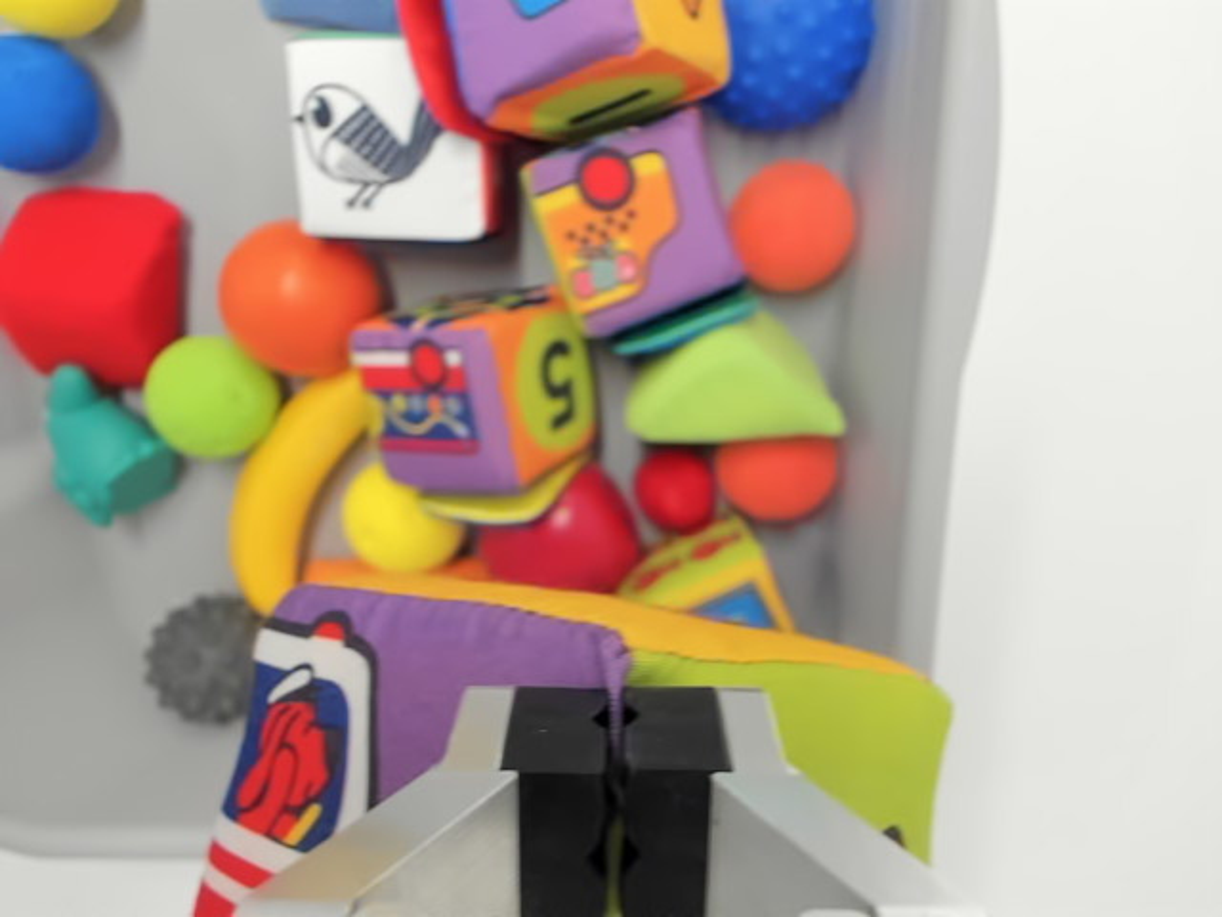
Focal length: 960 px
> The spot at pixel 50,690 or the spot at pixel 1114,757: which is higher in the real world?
the spot at pixel 50,690
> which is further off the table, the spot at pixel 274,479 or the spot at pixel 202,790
the spot at pixel 202,790
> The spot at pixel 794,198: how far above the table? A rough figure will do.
approx. 5 centimeters
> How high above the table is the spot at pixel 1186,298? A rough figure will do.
approx. 0 centimeters
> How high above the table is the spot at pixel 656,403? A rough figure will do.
approx. 7 centimeters
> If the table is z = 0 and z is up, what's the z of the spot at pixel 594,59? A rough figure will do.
approx. 13 centimeters
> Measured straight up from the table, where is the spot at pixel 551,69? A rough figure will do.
approx. 12 centimeters
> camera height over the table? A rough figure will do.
approx. 50 centimeters
